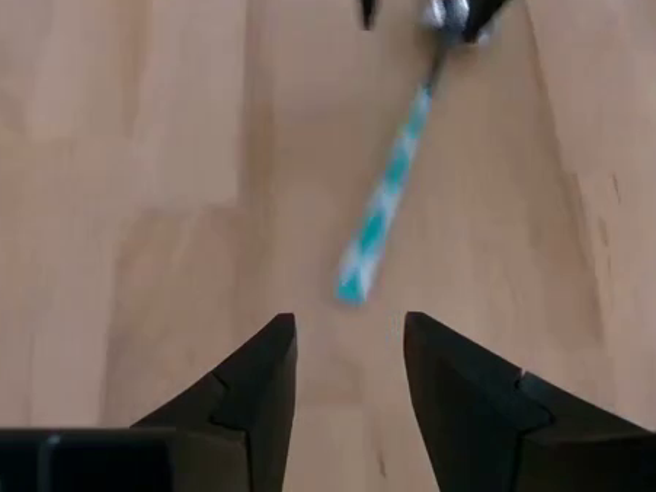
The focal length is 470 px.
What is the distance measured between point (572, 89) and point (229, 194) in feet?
0.535

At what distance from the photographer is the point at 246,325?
17.4 centimetres

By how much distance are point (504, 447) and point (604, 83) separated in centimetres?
21.3

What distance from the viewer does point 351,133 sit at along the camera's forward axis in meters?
0.205

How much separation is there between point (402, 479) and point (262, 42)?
193mm

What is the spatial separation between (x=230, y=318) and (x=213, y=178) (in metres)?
0.059

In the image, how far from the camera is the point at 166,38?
21.9 cm

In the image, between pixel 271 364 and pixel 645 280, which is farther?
pixel 645 280

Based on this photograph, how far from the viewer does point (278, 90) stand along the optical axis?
0.211 metres

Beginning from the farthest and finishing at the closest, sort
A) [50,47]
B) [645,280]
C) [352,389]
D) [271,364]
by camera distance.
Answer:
[50,47]
[645,280]
[352,389]
[271,364]

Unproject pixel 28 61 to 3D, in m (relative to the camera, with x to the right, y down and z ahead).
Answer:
(-0.138, -0.085, 0.212)

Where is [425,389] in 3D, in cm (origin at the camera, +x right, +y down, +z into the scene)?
(1.9, 2.8, 9.3)

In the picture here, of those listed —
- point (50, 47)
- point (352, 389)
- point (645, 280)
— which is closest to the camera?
point (352, 389)

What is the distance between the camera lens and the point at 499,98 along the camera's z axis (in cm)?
21.6

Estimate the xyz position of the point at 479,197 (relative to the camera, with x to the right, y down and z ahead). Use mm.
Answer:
(62, -20, 197)

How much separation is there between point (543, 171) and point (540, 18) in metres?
0.086

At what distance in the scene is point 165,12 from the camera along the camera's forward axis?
225 millimetres

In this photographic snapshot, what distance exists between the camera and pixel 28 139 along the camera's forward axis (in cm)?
19.7

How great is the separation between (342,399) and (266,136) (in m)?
0.112

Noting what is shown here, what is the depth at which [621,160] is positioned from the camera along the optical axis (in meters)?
0.207

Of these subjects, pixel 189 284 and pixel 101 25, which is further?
pixel 101 25

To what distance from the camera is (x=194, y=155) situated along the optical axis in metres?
0.198

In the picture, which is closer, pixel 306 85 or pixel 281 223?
pixel 281 223
